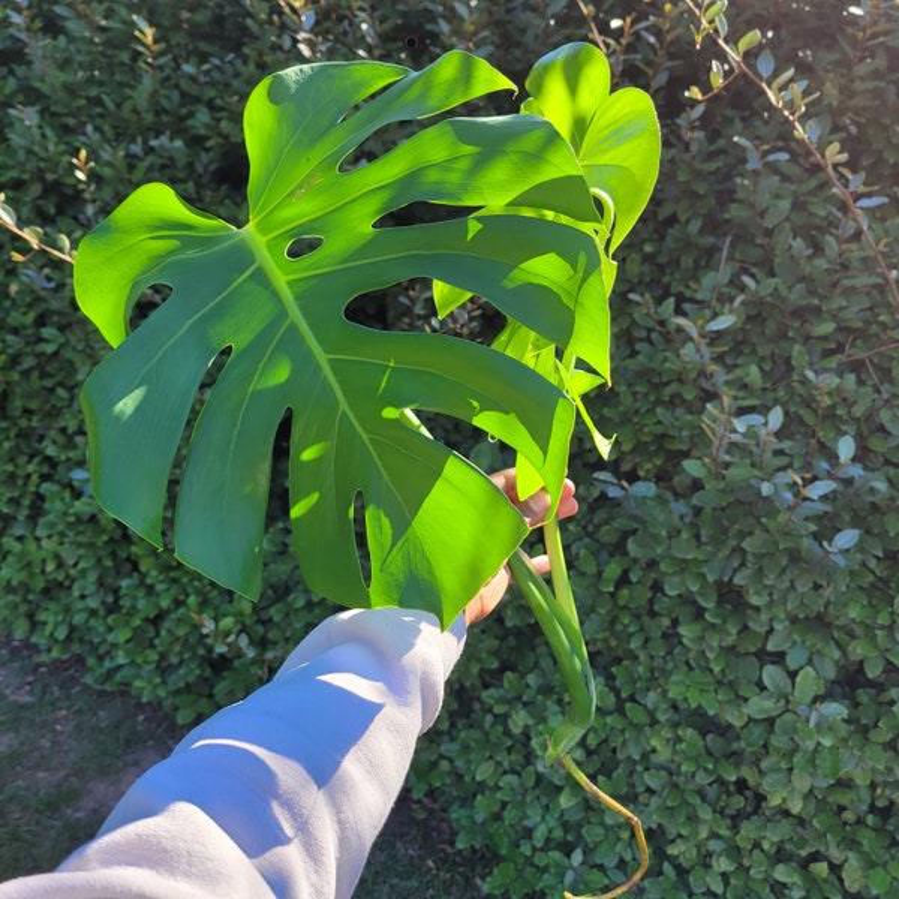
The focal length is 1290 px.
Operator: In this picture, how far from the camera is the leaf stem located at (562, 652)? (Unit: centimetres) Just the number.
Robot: 101.9
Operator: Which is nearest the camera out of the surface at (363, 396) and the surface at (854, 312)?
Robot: surface at (363, 396)
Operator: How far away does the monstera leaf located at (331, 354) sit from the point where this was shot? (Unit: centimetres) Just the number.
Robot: 92.3
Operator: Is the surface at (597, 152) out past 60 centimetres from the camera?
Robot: Yep.
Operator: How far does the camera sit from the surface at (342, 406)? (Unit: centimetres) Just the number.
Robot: 91.7
